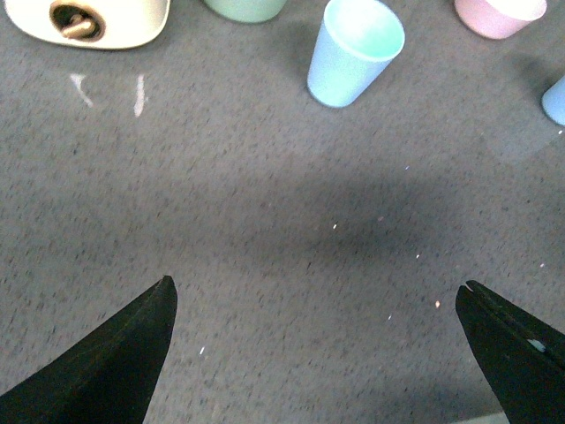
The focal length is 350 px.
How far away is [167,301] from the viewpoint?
3.69 inches

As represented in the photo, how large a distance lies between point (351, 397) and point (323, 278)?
93 millimetres

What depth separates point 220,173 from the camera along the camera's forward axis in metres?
0.313

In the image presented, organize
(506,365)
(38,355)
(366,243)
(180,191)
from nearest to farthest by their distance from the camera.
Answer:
1. (506,365)
2. (38,355)
3. (180,191)
4. (366,243)

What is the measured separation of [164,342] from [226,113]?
27.9cm

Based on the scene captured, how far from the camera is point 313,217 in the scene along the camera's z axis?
0.321 meters

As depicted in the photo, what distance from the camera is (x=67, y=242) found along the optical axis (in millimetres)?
261

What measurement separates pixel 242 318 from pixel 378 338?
0.378ft

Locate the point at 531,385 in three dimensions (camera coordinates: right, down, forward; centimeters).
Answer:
(5.4, 3.6, 7.5)

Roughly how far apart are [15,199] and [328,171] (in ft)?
0.856

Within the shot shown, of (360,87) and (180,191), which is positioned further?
(360,87)

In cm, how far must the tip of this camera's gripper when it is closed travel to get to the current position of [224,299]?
18.6

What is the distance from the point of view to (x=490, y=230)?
1.190 feet

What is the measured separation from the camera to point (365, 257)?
318 millimetres

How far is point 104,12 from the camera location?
27.6cm

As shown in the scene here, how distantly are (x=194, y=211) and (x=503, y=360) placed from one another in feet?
0.818

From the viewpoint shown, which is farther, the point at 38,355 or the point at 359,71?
the point at 359,71

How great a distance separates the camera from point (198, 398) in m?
0.245

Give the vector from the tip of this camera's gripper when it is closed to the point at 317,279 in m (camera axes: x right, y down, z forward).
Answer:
(0.021, 0.032, 0.197)

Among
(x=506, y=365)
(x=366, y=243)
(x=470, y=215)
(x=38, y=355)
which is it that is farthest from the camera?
(x=470, y=215)

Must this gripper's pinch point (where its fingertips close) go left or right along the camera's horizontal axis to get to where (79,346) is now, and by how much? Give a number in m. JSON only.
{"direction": "left", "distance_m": 0.050}

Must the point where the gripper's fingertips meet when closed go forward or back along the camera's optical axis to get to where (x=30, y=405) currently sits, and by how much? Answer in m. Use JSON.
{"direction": "back", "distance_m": 0.044}

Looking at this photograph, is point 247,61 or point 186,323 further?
point 247,61

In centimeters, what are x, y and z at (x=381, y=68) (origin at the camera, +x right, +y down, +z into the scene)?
(8.8, -13.1, 30.8)

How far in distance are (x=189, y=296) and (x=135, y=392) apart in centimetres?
19.4

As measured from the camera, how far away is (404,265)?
0.325m

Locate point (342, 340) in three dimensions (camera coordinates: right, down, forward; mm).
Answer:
(49, 100, 285)
